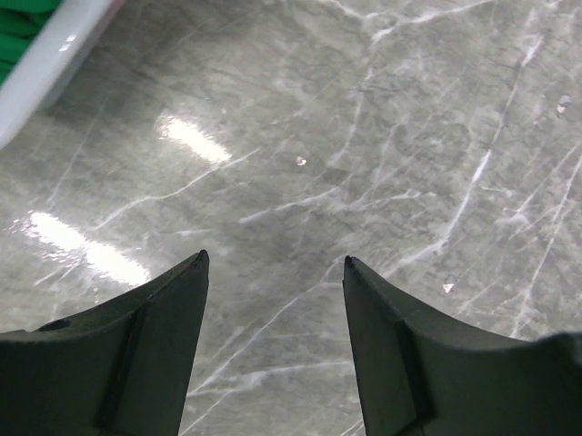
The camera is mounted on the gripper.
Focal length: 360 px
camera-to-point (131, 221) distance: 256 mm.
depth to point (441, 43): 292 mm.
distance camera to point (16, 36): 155 mm.
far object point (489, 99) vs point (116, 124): Point (489, 99).
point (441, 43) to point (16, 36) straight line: 289 mm.
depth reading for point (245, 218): 274 mm.
